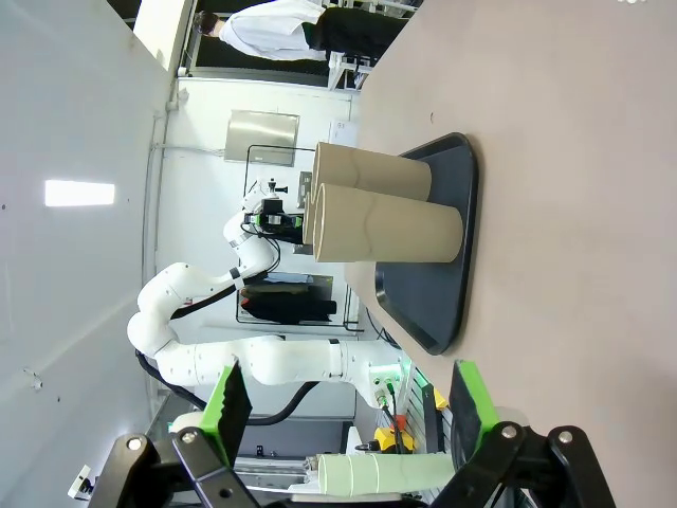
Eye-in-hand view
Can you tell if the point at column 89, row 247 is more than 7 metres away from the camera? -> No.
